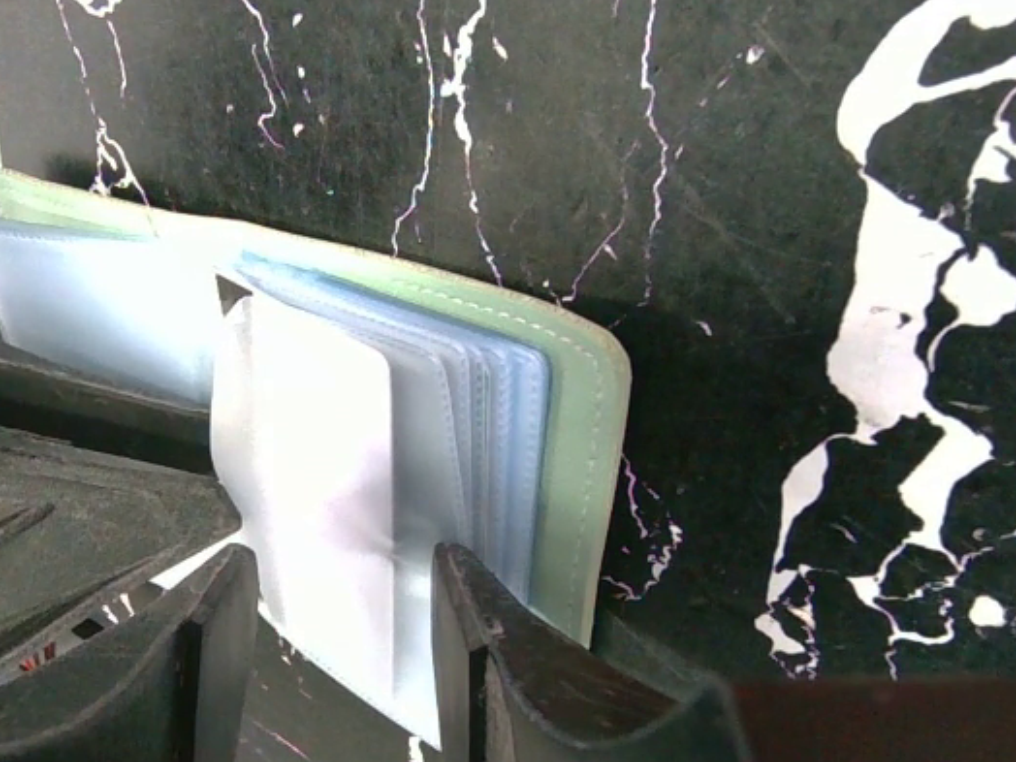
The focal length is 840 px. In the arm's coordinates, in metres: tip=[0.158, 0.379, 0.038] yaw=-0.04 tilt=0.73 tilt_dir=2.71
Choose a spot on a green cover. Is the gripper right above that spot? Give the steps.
Green cover: at (578, 346)
Spot straight below the gripper: (385, 524)
Gap right in the picture ~ 0.030 m
Gap up in the picture ~ 0.045 m
Picture right, in the arm's axes = (cos(yaw), sin(yaw)) = (cos(-0.04), sin(-0.04)) = (0.999, -0.040)
Picture up, in the arm's axes = (-sin(yaw), cos(yaw)) = (0.040, 0.999)
Move = gap right * picture right + gap up * picture up = 0.030 * (0.999, -0.040) + 0.045 * (0.040, 0.999) = (0.032, 0.044) m
Target = tip + move = (0.158, 0.379) + (0.032, 0.044) = (0.190, 0.423) m
Length of the move = sqrt(0.032**2 + 0.044**2) = 0.054 m
Lined up (within 0.02 m)? 0.054 >= 0.02, so no
